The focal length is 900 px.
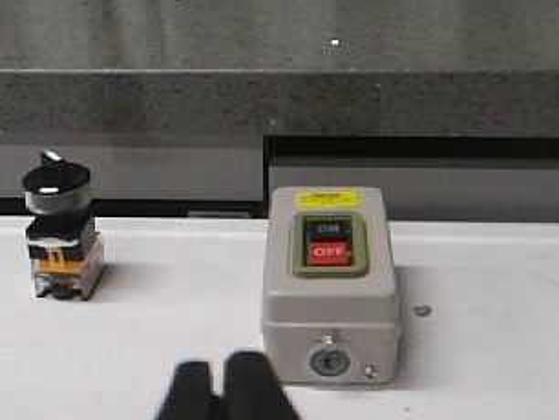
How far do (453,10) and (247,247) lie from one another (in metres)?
0.219

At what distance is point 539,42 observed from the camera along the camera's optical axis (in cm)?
52.8

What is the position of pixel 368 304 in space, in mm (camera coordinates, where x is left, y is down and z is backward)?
(-37, 39, -382)

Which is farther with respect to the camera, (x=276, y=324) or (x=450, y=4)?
(x=450, y=4)

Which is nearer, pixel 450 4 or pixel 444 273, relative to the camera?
pixel 444 273

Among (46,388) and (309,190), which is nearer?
(46,388)

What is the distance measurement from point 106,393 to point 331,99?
20.3 centimetres

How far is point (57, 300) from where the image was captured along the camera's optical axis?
0.466 m

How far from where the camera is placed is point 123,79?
0.499 meters

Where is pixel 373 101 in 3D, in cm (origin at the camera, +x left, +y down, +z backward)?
(-5.1, -6.0, -49.8)

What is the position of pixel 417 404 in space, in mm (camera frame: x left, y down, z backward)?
(-58, 83, -394)

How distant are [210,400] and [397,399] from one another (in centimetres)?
31.1

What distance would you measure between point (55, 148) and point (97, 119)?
1.44 inches

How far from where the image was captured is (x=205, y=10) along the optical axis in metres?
0.614

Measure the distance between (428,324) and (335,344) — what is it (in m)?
0.075

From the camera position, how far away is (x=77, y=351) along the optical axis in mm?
427

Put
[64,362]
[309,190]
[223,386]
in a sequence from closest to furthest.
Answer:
[223,386] < [64,362] < [309,190]

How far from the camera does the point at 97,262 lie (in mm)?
476

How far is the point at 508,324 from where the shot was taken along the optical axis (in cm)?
44.7

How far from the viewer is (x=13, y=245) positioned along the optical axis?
517 millimetres

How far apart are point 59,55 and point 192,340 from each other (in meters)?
0.201

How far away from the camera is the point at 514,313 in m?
0.455

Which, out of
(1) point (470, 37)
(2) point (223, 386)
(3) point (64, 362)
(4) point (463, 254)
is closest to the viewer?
(2) point (223, 386)
